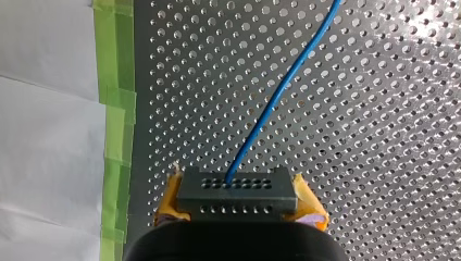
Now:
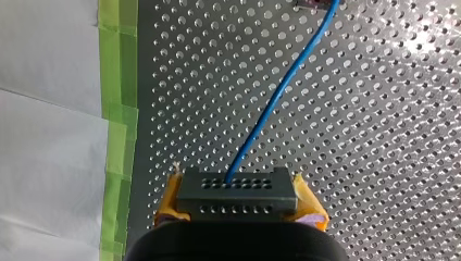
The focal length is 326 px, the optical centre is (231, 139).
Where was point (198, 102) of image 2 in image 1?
[197, 85]
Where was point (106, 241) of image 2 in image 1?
[106, 229]
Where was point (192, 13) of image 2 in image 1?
out of view
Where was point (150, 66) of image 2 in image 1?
[147, 48]
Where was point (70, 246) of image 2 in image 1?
[70, 234]
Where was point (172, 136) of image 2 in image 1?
[171, 120]
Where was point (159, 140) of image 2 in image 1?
[158, 125]
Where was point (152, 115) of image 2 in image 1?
[151, 99]
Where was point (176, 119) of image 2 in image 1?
[175, 102]
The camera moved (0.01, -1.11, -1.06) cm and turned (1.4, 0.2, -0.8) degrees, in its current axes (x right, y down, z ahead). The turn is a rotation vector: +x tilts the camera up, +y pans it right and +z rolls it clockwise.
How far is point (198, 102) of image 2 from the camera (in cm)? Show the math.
Match in image 1: (197, 85)
Lens distortion: small
With the camera's turn undone = (197, 85) rotated by (-1.4, -0.2, 0.8) degrees = (197, 93)
Disparity in y = 93 − 102 = -9 px, too small to triangulate
Depth ≈ 42.5 cm
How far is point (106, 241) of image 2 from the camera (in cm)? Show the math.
Match in image 1: (106, 229)
Lens distortion: small
With the camera's turn undone = (106, 229) rotated by (-1.4, -0.2, 0.8) degrees = (102, 236)
Disparity in y = 236 − 241 = -5 px, too small to triangulate
Depth ≈ 53.8 cm
